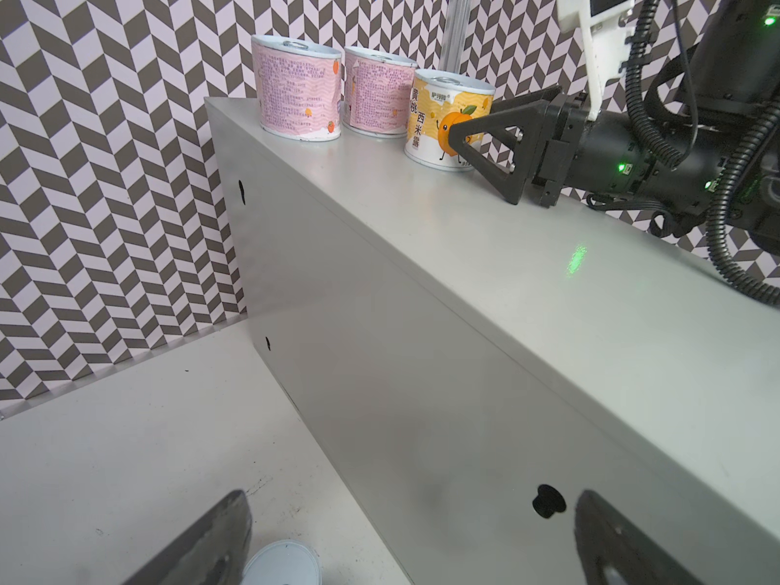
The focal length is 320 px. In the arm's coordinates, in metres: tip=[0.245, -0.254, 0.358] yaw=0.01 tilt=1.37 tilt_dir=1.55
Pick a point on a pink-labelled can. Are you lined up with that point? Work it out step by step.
Pink-labelled can: pixel (298, 68)
Spot straight below the gripper: (403, 507)
Gap right in the picture ~ -0.093 m
Gap up in the picture ~ 0.286 m
Picture right, in the arm's axes = (cos(yaw), sin(yaw)) = (cos(0.01), sin(0.01)) = (1.000, 0.010)
Picture up, in the arm's axes = (-sin(yaw), cos(yaw)) = (-0.010, 1.000)
Move = gap right * picture right + gap up * picture up = -0.093 * (1.000, 0.010) + 0.286 * (-0.010, 1.000) = (-0.096, 0.285) m
New position = tip + move = (0.245, -0.254) + (-0.096, 0.285) = (0.149, 0.031) m
Distance to move = sqrt((-0.096)**2 + 0.285**2) = 0.301 m
Lined up (within 0.02 m)? 0.301 >= 0.02, so no
